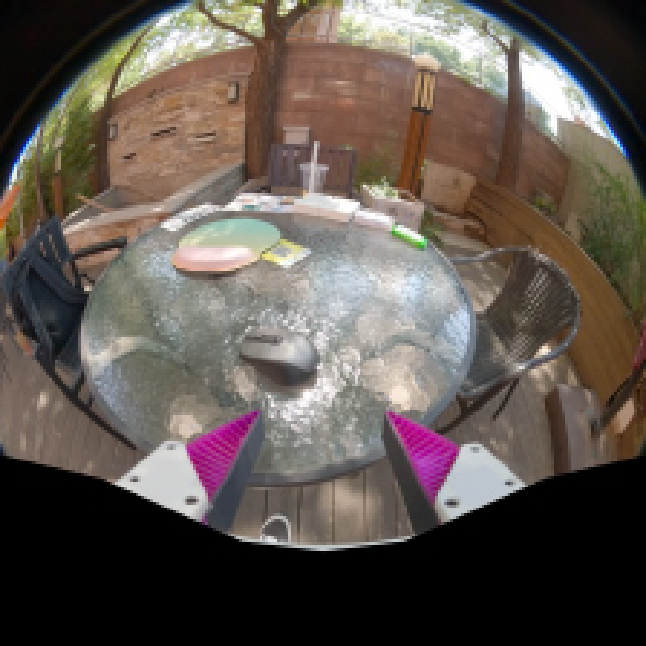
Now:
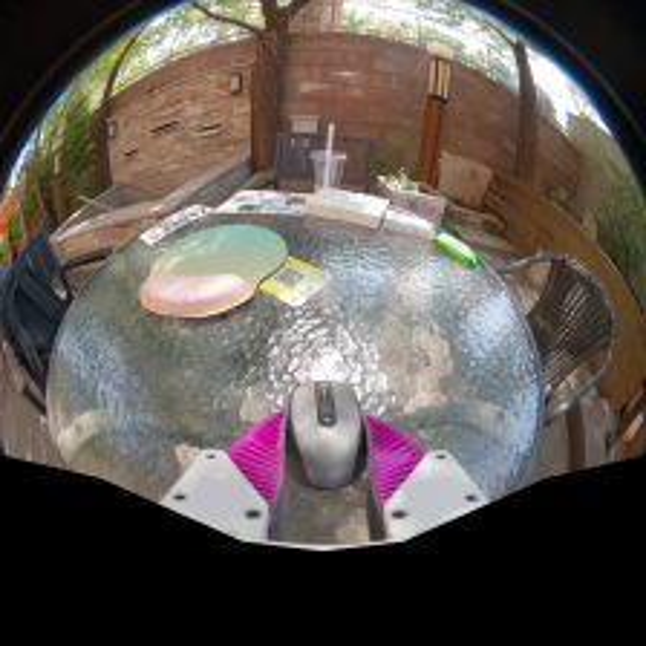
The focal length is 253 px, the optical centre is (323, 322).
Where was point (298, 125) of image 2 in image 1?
[290, 135]
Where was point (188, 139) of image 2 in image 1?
[185, 145]
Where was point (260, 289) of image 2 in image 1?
[262, 257]
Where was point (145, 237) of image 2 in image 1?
[167, 226]
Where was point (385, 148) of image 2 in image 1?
[371, 157]
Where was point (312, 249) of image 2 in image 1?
[299, 235]
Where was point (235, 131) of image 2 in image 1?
[229, 139]
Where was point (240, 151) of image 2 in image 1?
[234, 158]
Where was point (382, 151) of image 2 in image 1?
[368, 160]
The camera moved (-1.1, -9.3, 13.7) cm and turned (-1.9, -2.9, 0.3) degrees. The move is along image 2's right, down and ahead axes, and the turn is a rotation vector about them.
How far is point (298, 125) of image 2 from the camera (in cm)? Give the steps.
In image 1: (290, 135)
Lens distortion: too large to triangulate
Depth ≈ 237.5 cm
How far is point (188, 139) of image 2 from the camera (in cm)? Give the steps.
In image 1: (185, 145)
Lens distortion: too large to triangulate
Depth ≈ 228.9 cm
